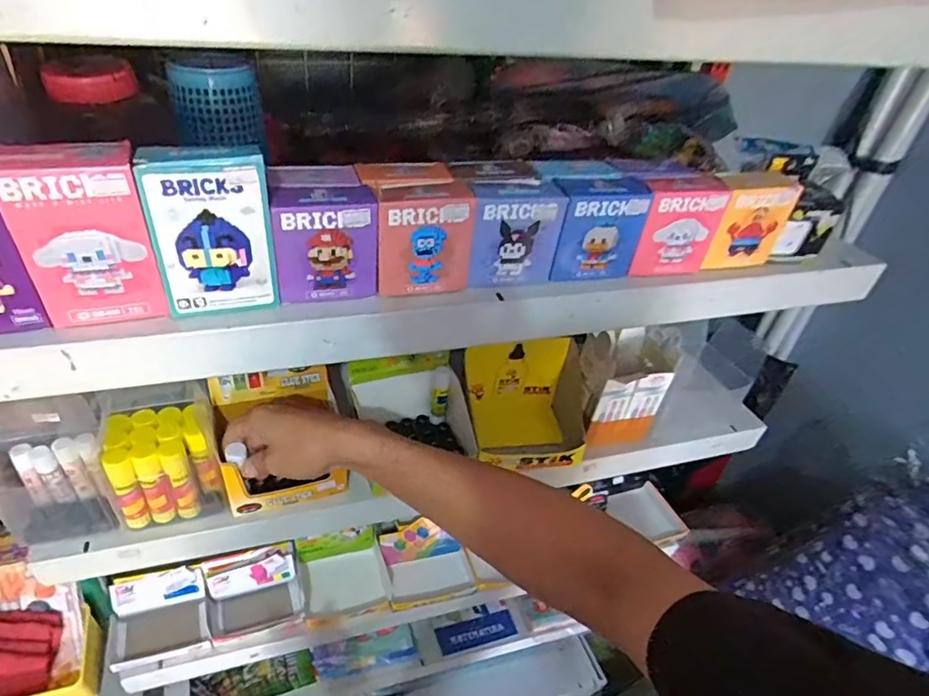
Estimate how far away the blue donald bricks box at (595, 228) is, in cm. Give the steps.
Endpoints: (600, 178), (600, 279)
True span ~ 9.0 cm
Span in pixels = 279 - 178 = 101 px
Focal length ~ 550 px
Distance from the camera = focal length * true span / span in pixels = 550 * 9.0 / 101 = 49.0 cm
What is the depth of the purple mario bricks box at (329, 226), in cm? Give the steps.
Endpoints: (322, 166), (322, 301)
True span ~ 10.9 cm
Span in pixels = 301 - 166 = 135 px
Distance from the camera = focal length * true span / span in pixels = 550 * 10.9 / 135 = 44.4 cm
